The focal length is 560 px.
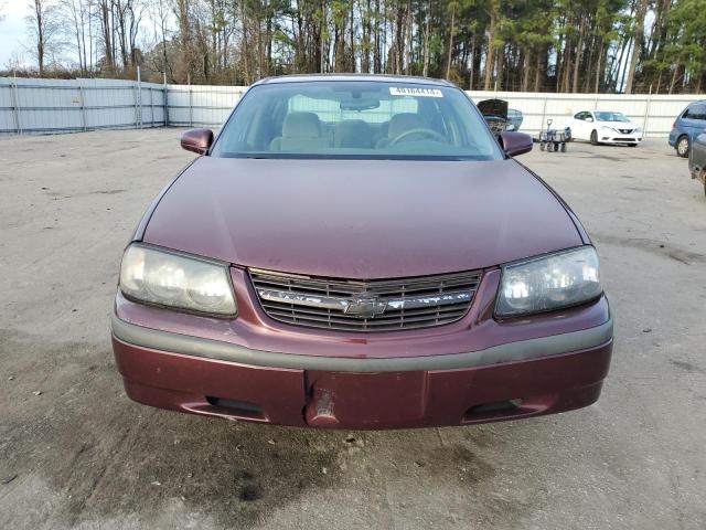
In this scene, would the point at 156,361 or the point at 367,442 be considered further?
the point at 367,442

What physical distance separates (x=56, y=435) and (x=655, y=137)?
32.9 metres

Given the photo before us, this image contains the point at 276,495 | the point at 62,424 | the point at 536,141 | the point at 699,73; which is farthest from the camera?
the point at 699,73

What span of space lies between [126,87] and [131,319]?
26.2 metres

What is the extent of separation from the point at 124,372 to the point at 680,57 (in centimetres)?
5280

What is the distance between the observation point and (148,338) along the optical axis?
179cm

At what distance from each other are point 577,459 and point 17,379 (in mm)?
2599

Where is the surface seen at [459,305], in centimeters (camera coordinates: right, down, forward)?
(33, 13, 175)

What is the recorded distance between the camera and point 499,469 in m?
2.14

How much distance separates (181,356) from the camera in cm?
175

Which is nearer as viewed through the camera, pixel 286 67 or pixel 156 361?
pixel 156 361

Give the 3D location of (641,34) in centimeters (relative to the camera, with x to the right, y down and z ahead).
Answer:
(2195, -1750, 4241)

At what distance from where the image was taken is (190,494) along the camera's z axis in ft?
6.40

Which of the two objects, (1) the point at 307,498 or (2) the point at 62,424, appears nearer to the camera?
(1) the point at 307,498

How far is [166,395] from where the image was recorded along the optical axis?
6.02ft

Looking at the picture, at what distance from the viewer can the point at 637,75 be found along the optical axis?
5050cm

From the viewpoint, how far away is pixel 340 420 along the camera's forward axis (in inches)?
68.6

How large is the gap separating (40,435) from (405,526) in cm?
152

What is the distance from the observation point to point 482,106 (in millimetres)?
21703

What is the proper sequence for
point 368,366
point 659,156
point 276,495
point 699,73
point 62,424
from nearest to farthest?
point 368,366, point 276,495, point 62,424, point 659,156, point 699,73

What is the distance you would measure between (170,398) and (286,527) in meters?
0.57

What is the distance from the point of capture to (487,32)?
49.3 meters

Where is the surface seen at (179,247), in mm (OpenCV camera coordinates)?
(-584, -57, 1872)
